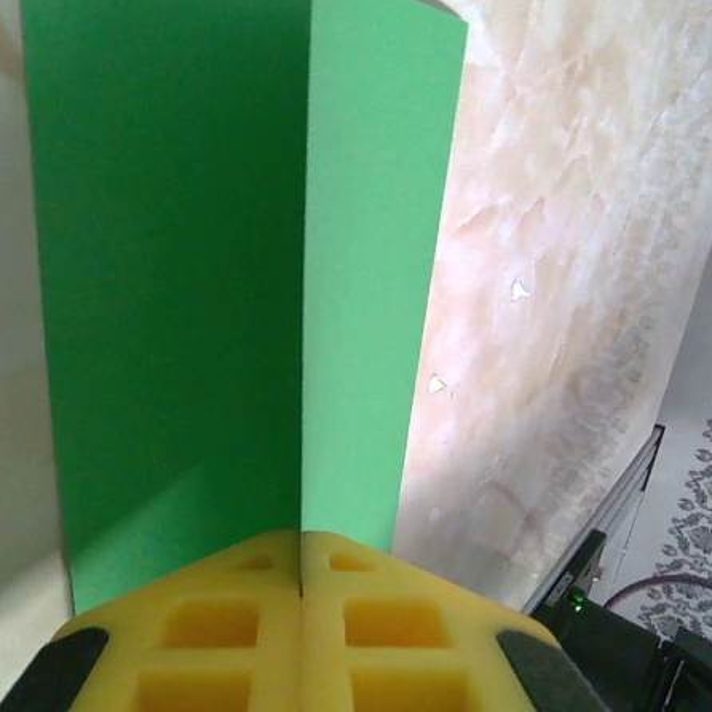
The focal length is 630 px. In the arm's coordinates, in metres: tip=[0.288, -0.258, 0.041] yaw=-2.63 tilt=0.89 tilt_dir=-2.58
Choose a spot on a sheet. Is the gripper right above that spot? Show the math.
Sheet: pixel (179, 267)
Spot straight below the gripper: (190, 497)
Gap right in the image ≈ 0.001 m
Gap up in the image ≈ 0.041 m
Image right, in the arm's axes = (cos(yaw), sin(yaw)) = (cos(-2.63), sin(-2.63)) = (-0.872, -0.490)
Image up, in the arm's axes = (-sin(yaw), cos(yaw)) = (0.490, -0.872)
Move = gap right · image right + gap up · image up = 0.001 · (-0.872, -0.490) + 0.041 · (0.490, -0.872) = (0.019, -0.036) m
Target = tip + move = (0.288, -0.258) + (0.019, -0.036) = (0.307, -0.294) m
Distance to move = √(0.019² + (-0.036)²) = 0.041 m
Lined up (within 0.02 m)? 0.041 ≥ 0.02, so no
